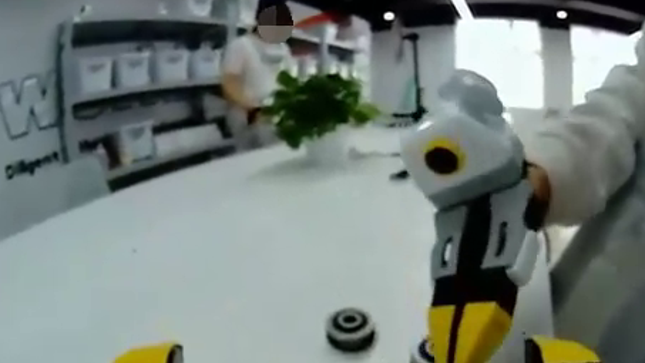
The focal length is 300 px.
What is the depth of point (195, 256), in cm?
39.9
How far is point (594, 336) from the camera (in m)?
0.204
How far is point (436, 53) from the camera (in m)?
4.538
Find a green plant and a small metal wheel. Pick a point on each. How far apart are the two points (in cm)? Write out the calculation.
Green plant: at (306, 108), depth ≈ 82.8 cm
Small metal wheel: at (350, 326), depth ≈ 23.7 cm
Gap in the image plane ≈ 39.3 cm
Depth gap = 82.8 − 23.7 = 59.1 cm
Straight-line distance = √(gap in the image plane² + depth gap²) = √(39.3² + 59.1²) = 71.0 cm
